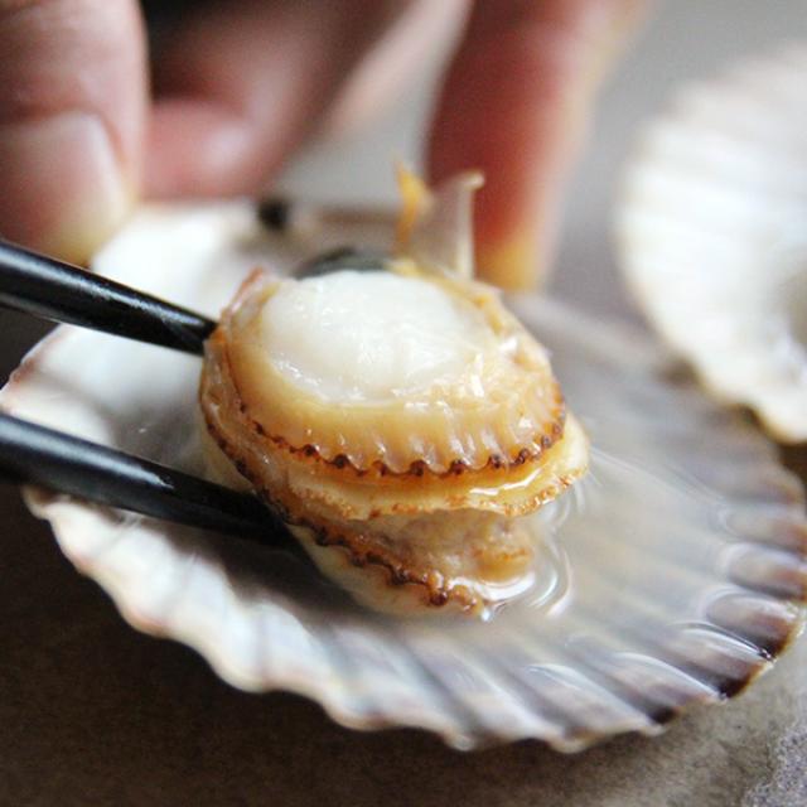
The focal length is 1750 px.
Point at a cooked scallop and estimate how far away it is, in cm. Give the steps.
Position in the image: (394, 428)
Edge pixels: (238, 295), (534, 545)
Apparent size = √((534 − 238)² + (545 − 295)²) = 387 px
True size ≈ 3.7 cm
Depth = focal length × true size / apparent size = 1750 × 3.7 / 387 = 16.7 cm
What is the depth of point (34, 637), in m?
0.166
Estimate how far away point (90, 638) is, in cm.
16.7
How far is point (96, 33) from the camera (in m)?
0.188
